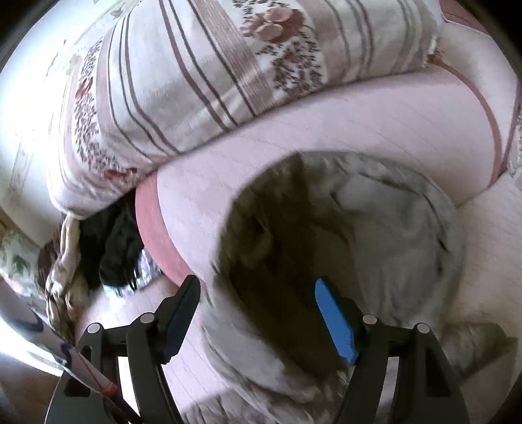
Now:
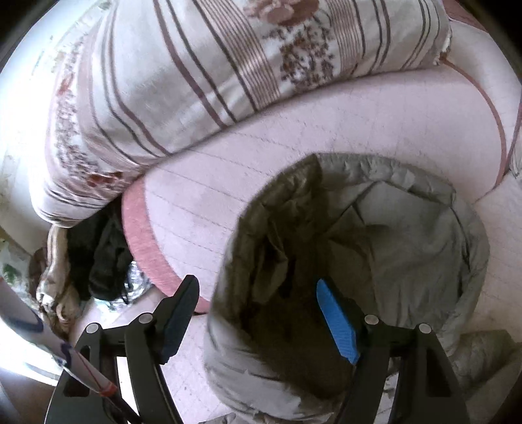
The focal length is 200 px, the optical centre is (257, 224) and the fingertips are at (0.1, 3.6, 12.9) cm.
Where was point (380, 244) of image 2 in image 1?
[359, 230]
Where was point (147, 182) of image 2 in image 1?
[159, 177]
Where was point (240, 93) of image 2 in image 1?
[239, 101]
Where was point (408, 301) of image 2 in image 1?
[391, 286]
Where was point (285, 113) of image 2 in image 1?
[279, 118]
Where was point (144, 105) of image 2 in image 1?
[158, 110]
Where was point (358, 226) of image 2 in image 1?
[337, 213]
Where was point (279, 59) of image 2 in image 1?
[272, 71]
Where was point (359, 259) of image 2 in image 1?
[341, 243]
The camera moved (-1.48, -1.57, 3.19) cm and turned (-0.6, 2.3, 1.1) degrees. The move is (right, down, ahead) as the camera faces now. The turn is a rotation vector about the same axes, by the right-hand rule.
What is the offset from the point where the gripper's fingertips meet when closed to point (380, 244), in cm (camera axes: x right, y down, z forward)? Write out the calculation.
Match in image 1: (359, 230)
Lens distortion: too large to triangulate
Depth by eye ≈ 15.3 cm
Right of the camera ≈ 11.0 cm
Down from the camera ≈ 1.8 cm
From the fingertips = (right, down, depth) - fingertips = (11.0, 1.8, 15.3) - (0.1, 3.6, 12.9) = (10.9, -1.8, 2.4) cm
Is that point where the fingertips would close? no
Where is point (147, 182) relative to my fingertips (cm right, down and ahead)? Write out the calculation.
Match in image 1: (159, 177)
Lens distortion: too large to triangulate
Depth by eye ≈ 23.9 cm
Right of the camera ≈ -15.0 cm
Down from the camera ≈ -5.6 cm
From the fingertips = (right, down, depth) - fingertips = (-15.0, -5.6, 23.9) - (0.1, 3.6, 12.9) = (-15.1, -9.2, 11.0) cm
Is that point where the fingertips would close? no
